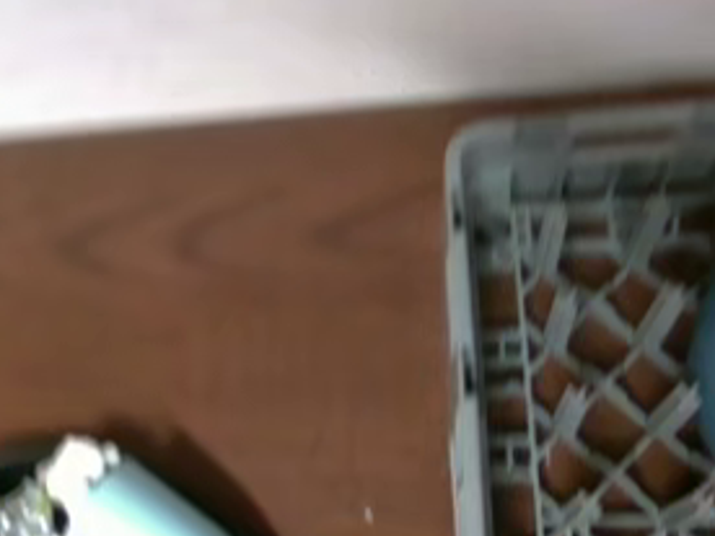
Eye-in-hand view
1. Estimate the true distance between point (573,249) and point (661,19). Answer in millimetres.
153 millimetres
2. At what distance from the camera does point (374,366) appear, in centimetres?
Point (374,366) sits about 55.5 centimetres away.
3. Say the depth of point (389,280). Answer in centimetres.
It's 57.8 centimetres away.
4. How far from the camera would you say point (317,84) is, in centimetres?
That's 61.5 centimetres.
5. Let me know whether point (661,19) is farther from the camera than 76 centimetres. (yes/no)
No
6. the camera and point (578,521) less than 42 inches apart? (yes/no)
Yes
